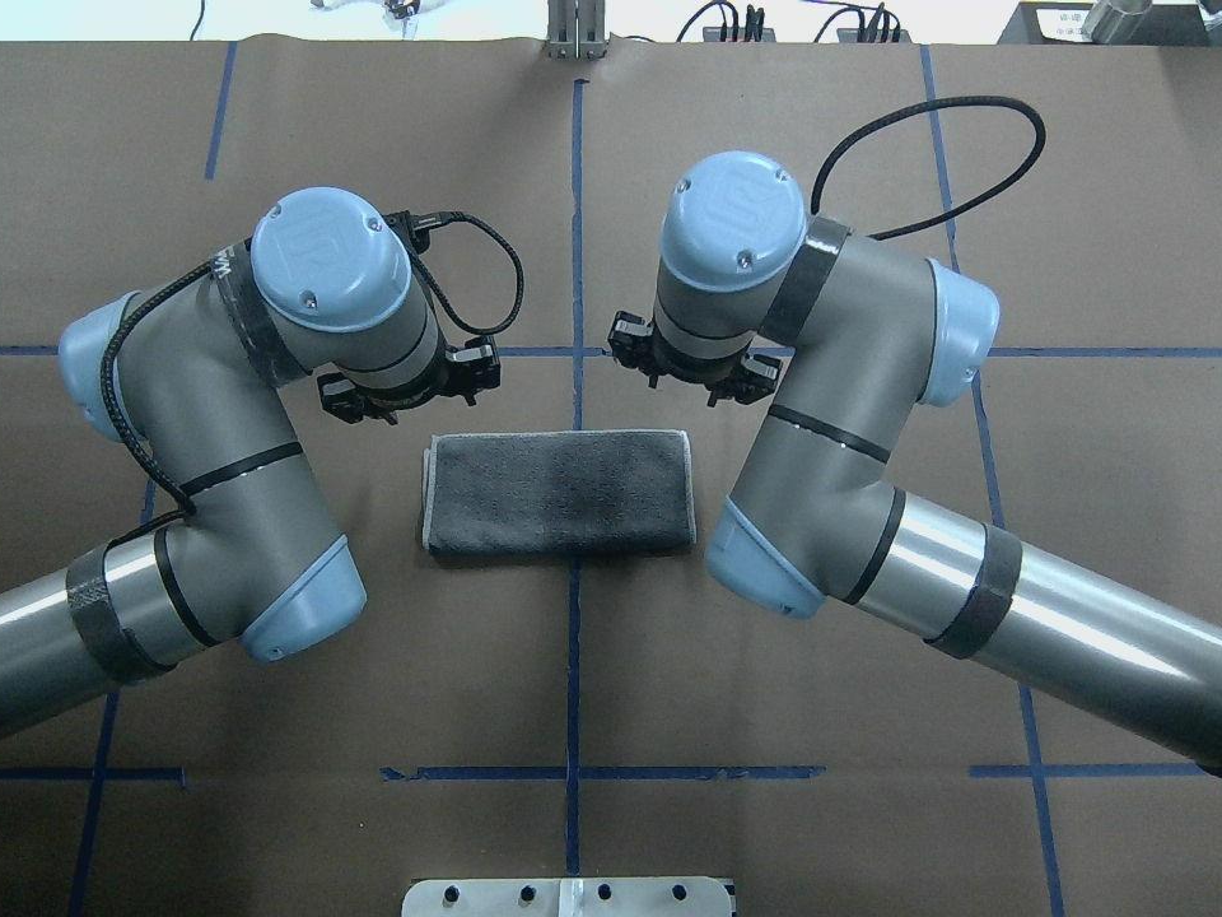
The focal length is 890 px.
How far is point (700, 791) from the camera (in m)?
0.753
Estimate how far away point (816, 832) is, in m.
0.740
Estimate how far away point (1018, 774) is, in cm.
75.8
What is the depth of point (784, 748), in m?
0.764
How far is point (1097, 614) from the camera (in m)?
0.478
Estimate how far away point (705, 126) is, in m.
0.996
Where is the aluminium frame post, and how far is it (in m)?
(575, 28), 0.989 m
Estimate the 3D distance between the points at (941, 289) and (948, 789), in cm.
47.3
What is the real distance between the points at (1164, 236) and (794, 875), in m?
0.759
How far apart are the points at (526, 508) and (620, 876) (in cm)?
32.2
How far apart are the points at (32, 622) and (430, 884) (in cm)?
38.9
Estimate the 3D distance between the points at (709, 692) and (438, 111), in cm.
69.3
